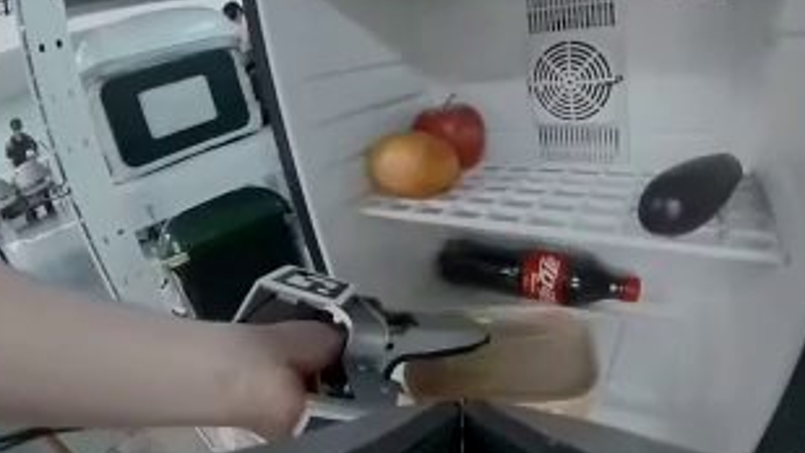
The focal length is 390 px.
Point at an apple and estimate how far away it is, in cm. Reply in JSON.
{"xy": [454, 131], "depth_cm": 39.6}
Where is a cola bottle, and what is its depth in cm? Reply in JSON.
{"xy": [543, 274], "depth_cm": 42.7}
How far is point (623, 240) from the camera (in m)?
0.244
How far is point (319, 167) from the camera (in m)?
0.339
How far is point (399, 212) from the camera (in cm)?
33.9
